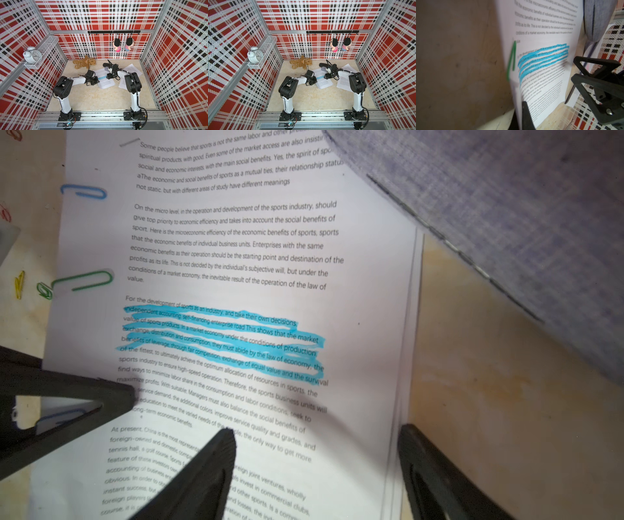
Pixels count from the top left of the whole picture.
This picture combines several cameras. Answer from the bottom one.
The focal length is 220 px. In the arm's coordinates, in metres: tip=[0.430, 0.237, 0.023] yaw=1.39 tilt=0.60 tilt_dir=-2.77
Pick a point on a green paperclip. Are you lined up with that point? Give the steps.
Green paperclip: at (85, 279)
Going straight down, the gripper lands at: (326, 430)
Gap right in the picture ≈ -0.195 m
Gap up in the picture ≈ 0.083 m
Picture right, in the arm's axes = (cos(yaw), sin(yaw)) = (cos(1.39), sin(1.39)) = (0.180, 0.984)
Picture up, in the arm's axes = (-sin(yaw), cos(yaw)) = (-0.984, 0.180)
Move = gap right × picture right + gap up × picture up = -0.195 × (0.180, 0.984) + 0.083 × (-0.984, 0.180) = (-0.117, -0.177) m
Target = tip + move = (0.430, 0.237) + (-0.117, -0.177) = (0.313, 0.060) m
Length of the move = √((-0.117)² + (-0.177)²) = 0.212 m
Lined up (within 0.02 m)? 0.212 ≥ 0.02, so no
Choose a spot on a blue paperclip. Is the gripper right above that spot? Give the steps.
Blue paperclip: at (85, 195)
Going straight down, the gripper lands at: (326, 430)
Gap right in the picture ≈ -0.194 m
Gap up in the picture ≈ 0.145 m
Picture right, in the arm's axes = (cos(yaw), sin(yaw)) = (cos(1.39), sin(1.39)) = (0.180, 0.984)
Picture up, in the arm's axes = (-sin(yaw), cos(yaw)) = (-0.984, 0.180)
Move = gap right × picture right + gap up × picture up = -0.194 × (0.180, 0.984) + 0.145 × (-0.984, 0.180) = (-0.178, -0.165) m
Target = tip + move = (0.430, 0.237) + (-0.178, -0.165) = (0.252, 0.072) m
Length of the move = √((-0.178)² + (-0.165)²) = 0.243 m
Lined up (within 0.02 m)? 0.243 ≥ 0.02, so no
